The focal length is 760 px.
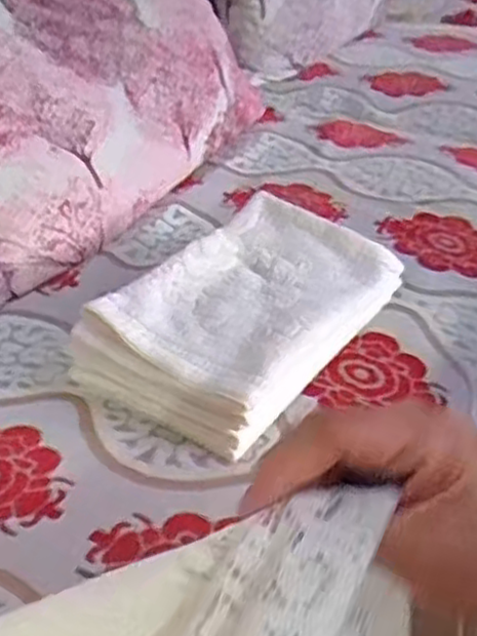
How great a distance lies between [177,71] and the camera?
3.446 ft

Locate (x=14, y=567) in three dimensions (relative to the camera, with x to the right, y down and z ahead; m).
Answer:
(-0.168, 0.188, 0.558)

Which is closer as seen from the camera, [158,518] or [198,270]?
[158,518]

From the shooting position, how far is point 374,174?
112.1 cm

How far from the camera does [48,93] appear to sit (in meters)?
0.887

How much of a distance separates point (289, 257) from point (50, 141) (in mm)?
323

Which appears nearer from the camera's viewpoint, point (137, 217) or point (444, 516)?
point (444, 516)

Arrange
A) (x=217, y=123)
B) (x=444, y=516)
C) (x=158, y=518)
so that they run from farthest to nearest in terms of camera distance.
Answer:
(x=217, y=123) → (x=158, y=518) → (x=444, y=516)

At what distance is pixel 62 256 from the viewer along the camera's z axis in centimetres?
90.9

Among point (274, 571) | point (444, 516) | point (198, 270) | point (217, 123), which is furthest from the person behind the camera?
point (217, 123)

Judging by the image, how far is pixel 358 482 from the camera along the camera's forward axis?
0.941 feet

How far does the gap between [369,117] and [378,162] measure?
241 millimetres

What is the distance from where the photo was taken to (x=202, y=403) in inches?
25.40

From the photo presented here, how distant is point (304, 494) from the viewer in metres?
0.280

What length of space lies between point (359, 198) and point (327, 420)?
82.6 cm

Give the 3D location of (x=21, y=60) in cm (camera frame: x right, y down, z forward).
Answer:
(-25.2, -29.9, 86.3)

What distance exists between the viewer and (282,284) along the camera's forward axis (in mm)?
786

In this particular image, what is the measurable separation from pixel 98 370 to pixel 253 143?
2.077 feet

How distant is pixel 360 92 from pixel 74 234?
2.399 ft

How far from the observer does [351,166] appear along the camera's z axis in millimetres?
1156

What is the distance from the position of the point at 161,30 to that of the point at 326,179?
31.3 cm

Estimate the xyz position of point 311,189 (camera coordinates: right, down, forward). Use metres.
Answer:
(0.103, -0.183, 1.091)
